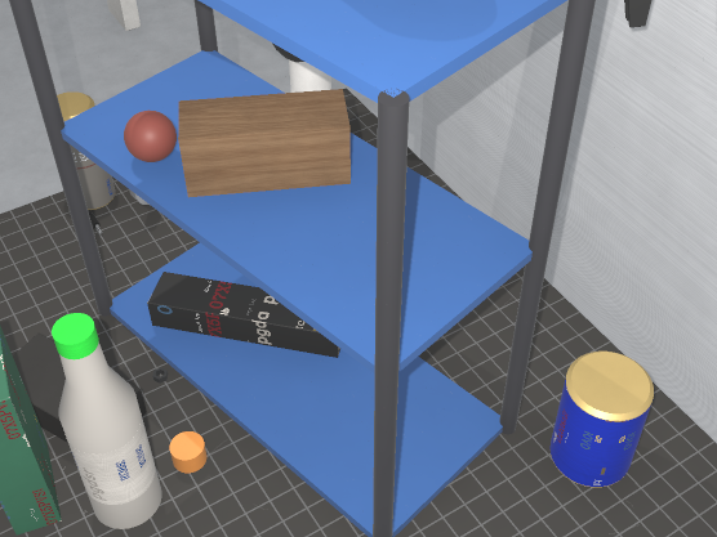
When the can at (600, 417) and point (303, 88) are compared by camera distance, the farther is point (303, 88).
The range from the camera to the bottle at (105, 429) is 76 cm.
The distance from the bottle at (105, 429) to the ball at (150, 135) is 24 cm.
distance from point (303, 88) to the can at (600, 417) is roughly 54 cm
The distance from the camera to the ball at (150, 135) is 80 cm.
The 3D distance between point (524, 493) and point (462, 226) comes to 27 cm.
